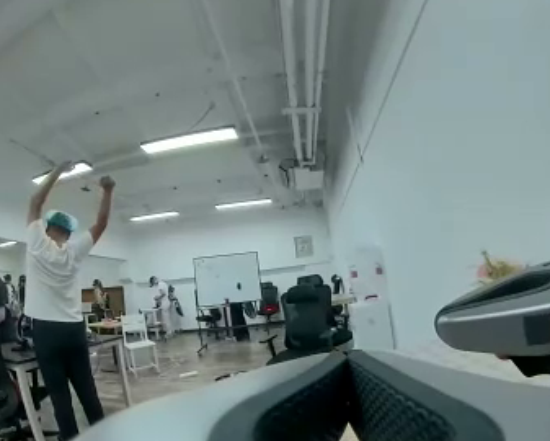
Q1. Which is at less depth: pixel (310, 253) or pixel (395, 160)?
A1. pixel (395, 160)

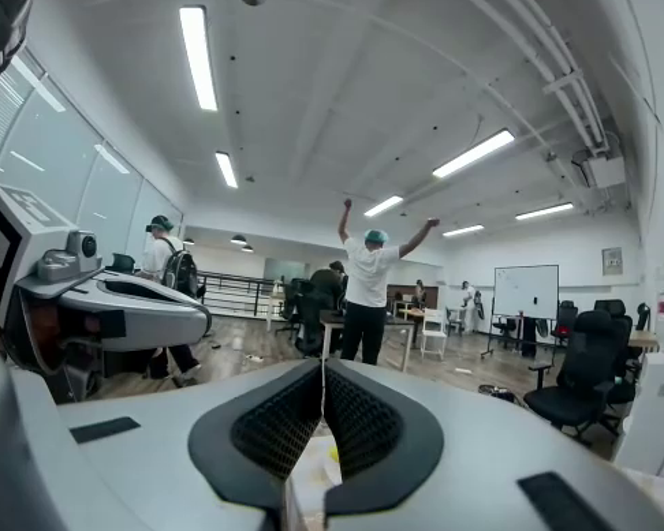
Q2. Which is at less depth: pixel (387, 120) or pixel (317, 213)?
A2. pixel (387, 120)

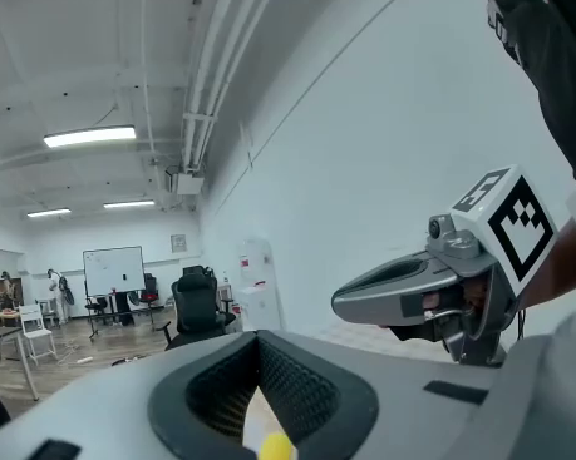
Q3. Which is at less depth: pixel (324, 282) or pixel (122, 158)?
A3. pixel (324, 282)

